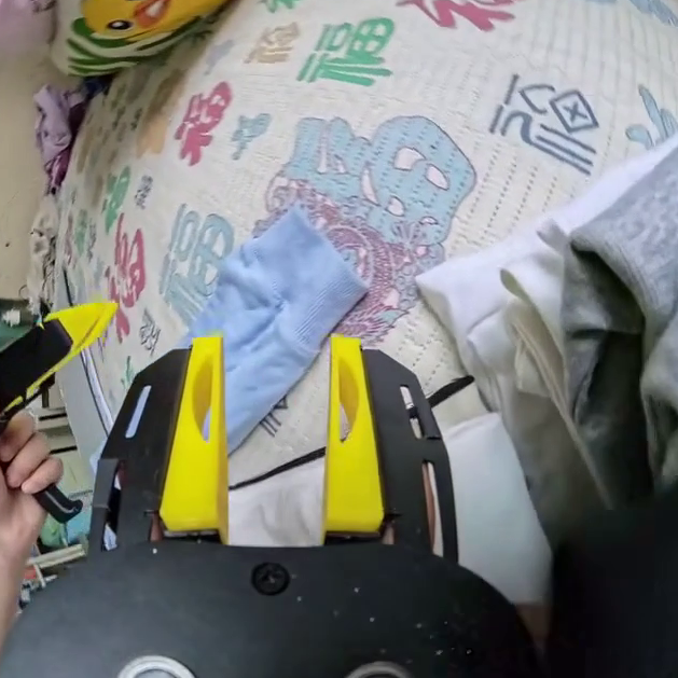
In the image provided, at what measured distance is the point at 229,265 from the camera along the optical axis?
332 millimetres

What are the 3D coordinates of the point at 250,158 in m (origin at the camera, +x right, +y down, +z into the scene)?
(-0.100, -0.224, 0.325)

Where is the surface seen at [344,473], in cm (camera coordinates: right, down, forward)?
(0.2, 3.3, 7.0)

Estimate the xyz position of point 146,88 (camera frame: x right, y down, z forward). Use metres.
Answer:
(-0.468, -0.680, 0.526)

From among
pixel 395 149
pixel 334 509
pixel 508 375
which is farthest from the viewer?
pixel 395 149

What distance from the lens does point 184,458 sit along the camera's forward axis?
6.6cm

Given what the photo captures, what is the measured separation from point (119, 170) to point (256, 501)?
83.8 cm

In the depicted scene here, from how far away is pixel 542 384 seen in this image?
135 mm

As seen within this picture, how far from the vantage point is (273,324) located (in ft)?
0.995

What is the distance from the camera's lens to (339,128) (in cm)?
26.2

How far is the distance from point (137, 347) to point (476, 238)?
22.53 inches

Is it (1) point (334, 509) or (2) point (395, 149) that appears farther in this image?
(2) point (395, 149)

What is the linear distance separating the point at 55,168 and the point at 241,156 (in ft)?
5.469

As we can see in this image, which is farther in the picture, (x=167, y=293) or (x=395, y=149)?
(x=167, y=293)

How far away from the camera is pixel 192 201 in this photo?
388 mm

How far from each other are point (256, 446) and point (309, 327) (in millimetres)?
165

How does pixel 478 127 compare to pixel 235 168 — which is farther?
pixel 235 168

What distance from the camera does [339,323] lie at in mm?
270

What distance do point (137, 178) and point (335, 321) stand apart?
59.6cm

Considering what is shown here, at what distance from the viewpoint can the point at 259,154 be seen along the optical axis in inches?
12.46

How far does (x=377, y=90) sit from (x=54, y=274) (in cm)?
181.2

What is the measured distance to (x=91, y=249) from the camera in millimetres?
697

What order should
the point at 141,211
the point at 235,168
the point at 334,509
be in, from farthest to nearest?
the point at 141,211
the point at 235,168
the point at 334,509
